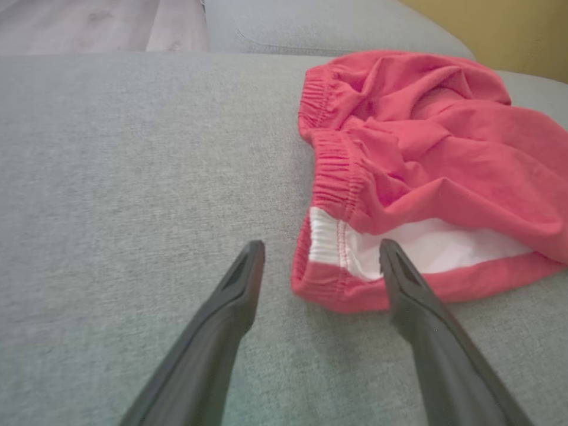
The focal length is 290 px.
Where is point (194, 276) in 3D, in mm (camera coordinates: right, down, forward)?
(-41, 30, 139)

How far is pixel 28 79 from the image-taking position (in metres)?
0.259

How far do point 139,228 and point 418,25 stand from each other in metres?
0.767

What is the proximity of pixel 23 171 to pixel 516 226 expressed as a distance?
0.269 metres

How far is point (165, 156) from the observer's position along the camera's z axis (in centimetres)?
19.2

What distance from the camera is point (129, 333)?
0.402 feet

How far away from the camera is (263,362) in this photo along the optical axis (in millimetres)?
118

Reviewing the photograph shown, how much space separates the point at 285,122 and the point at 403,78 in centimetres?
9.1

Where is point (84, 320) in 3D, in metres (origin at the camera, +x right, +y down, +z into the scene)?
(-0.081, 0.045, 0.125)

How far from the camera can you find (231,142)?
0.205 m

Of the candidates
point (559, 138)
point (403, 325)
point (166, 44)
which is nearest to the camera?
point (403, 325)

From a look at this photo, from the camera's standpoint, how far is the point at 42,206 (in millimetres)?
161

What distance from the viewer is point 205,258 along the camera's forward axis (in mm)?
145

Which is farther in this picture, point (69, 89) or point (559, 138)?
point (69, 89)

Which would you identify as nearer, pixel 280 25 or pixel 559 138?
pixel 559 138

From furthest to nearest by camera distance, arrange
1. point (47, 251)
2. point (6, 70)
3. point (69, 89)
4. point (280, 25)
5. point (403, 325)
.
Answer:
point (280, 25) → point (6, 70) → point (69, 89) → point (47, 251) → point (403, 325)

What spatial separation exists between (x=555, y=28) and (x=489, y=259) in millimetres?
706

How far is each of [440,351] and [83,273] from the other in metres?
0.147

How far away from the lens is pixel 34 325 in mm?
123

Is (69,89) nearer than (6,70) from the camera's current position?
Yes

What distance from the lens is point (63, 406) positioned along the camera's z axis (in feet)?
0.349

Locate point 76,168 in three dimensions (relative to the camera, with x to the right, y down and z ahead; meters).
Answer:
(-0.120, -0.026, 0.181)

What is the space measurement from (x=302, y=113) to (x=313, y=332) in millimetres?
130
